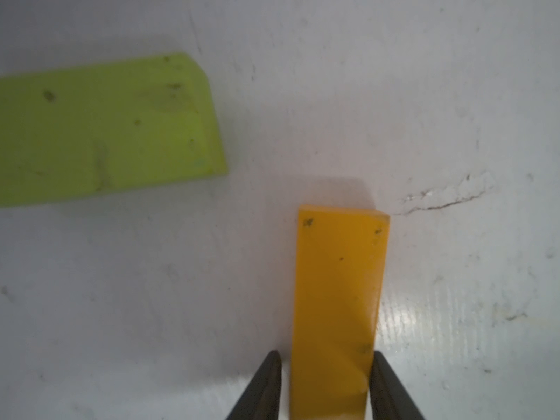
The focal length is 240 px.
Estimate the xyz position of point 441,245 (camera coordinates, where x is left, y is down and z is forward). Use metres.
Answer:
(-0.061, 0.013, 0.081)

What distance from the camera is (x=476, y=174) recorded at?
76mm

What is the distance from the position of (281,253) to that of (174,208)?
39mm

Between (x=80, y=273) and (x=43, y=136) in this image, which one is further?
(x=80, y=273)

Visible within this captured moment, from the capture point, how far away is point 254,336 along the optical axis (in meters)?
0.091

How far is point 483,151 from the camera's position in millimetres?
75

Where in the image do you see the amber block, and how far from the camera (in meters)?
(336, 290), 0.070 meters

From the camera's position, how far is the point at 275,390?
0.251ft

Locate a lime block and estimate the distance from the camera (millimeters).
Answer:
[93, 127], 69 millimeters

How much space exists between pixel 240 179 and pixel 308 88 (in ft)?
0.116

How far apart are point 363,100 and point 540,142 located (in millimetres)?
66

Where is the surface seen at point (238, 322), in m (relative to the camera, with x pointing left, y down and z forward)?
(0.015, 0.041, 0.090)

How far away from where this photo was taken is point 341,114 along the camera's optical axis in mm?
77

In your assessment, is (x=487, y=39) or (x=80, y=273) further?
(x=80, y=273)

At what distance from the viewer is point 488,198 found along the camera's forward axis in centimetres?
7.7

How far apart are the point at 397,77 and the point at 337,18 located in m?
0.025

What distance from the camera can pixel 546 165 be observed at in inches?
2.90

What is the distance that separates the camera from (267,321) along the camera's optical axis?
0.089m
